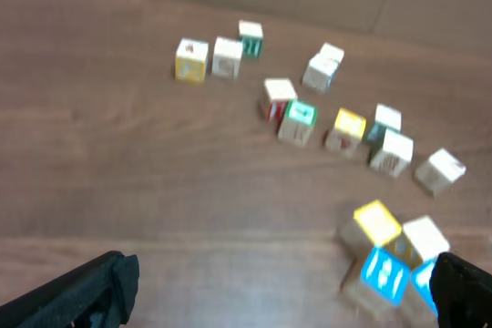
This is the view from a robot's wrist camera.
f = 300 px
narrower than 0.8 inches, the yellow cube at 192,50?
No.
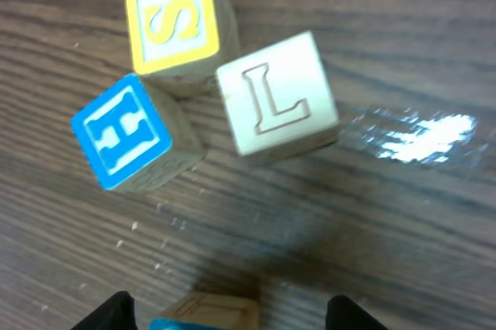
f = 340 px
narrower than 2 inches, the blue-faced cube at 138,140?
Yes.
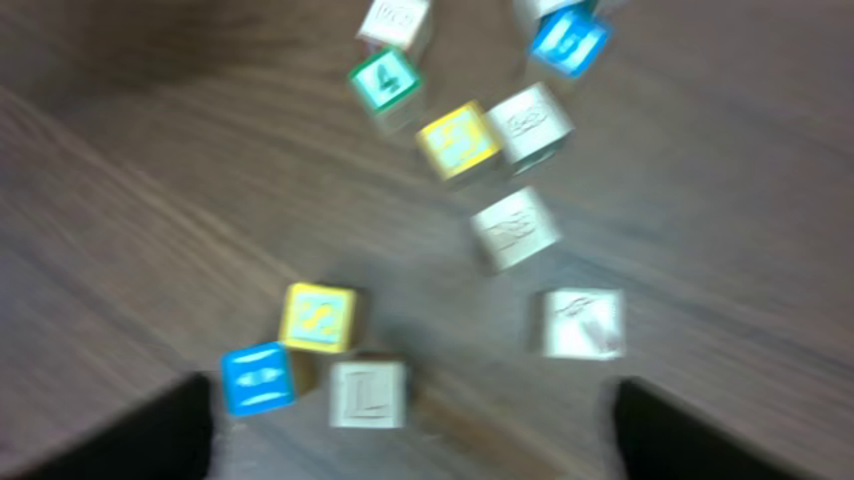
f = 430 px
narrower than 0.7 inches, the blue cube at 256,366?
No.
